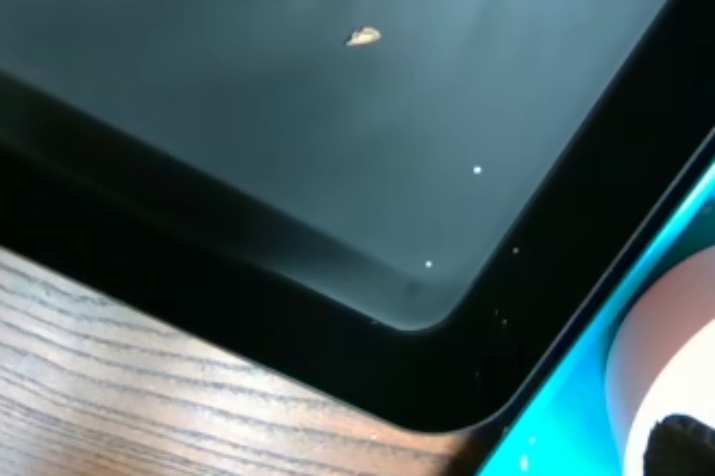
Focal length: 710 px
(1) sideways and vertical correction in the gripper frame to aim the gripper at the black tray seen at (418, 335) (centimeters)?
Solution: right by 3.7 / down by 7.4
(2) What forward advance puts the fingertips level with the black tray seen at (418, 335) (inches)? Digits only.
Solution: 4.8
